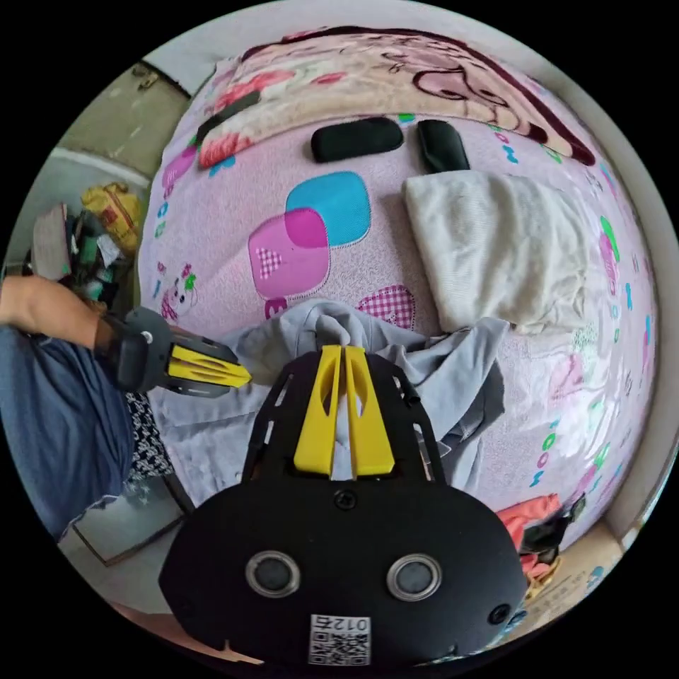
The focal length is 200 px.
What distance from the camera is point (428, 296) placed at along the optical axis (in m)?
0.264

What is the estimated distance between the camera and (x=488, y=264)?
0.707 ft

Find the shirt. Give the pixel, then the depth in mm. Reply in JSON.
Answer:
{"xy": [453, 368], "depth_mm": 201}

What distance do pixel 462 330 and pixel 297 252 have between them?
0.262 metres

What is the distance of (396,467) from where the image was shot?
5.8 cm

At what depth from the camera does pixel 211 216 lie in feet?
0.974

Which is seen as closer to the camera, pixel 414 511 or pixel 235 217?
pixel 414 511

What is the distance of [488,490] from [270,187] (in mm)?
732

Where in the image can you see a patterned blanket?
[396, 71]

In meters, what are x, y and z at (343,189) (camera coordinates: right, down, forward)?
(0.004, -0.246, 0.259)

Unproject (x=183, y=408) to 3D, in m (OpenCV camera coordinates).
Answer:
(-0.337, 0.138, 0.331)

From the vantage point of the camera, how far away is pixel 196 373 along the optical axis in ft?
0.762

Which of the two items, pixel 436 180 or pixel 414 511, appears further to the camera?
pixel 436 180

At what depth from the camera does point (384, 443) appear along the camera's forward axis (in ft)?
0.211

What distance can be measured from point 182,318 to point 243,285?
167 mm

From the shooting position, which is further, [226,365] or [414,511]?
[226,365]

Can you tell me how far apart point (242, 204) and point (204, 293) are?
182 millimetres

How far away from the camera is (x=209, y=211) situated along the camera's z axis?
0.297 m

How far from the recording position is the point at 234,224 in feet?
0.956
